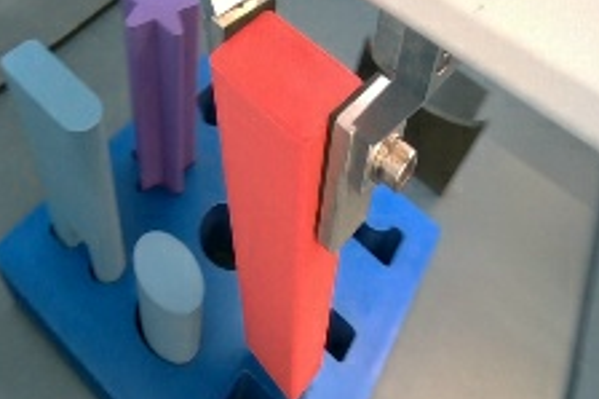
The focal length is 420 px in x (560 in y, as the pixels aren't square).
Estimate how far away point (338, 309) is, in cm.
28.7
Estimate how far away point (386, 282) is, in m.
0.303
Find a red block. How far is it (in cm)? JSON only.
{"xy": [276, 89], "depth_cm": 11.9}
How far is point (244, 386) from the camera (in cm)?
27.3
